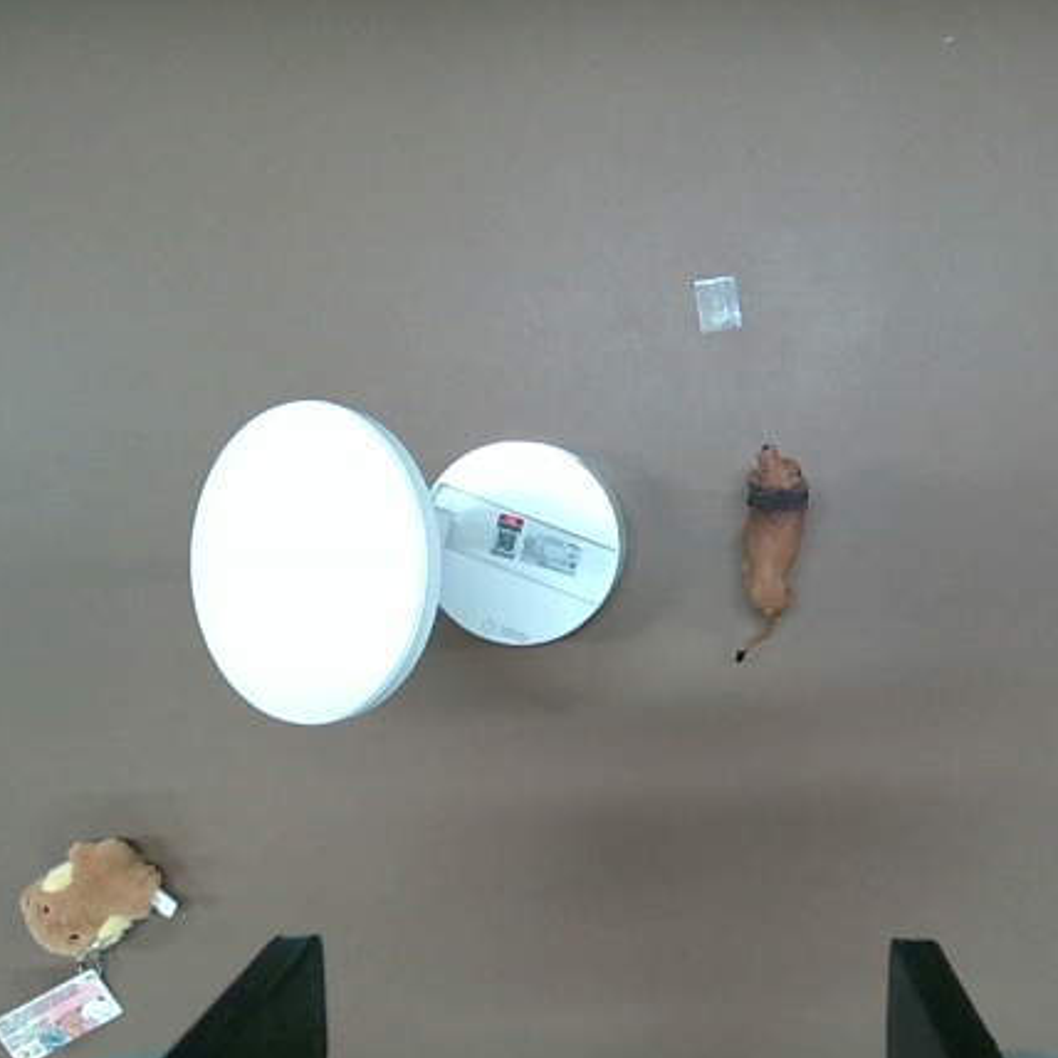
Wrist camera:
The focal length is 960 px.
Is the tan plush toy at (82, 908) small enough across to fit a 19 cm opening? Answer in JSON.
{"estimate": true}

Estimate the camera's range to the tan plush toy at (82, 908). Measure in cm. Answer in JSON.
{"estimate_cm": 58.9}

